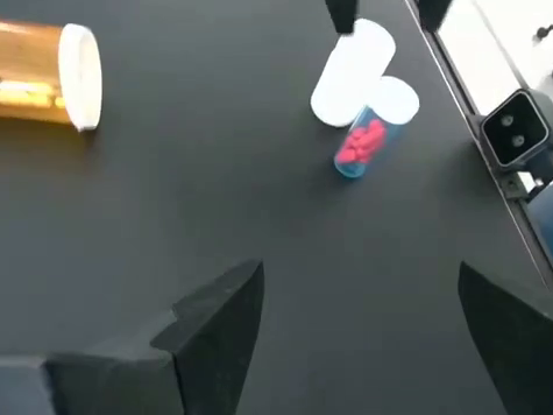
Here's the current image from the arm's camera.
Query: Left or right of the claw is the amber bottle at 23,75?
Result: Left
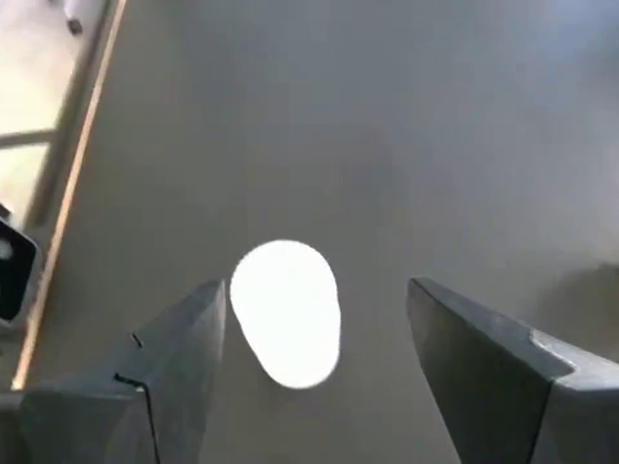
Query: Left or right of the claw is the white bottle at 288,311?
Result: Left
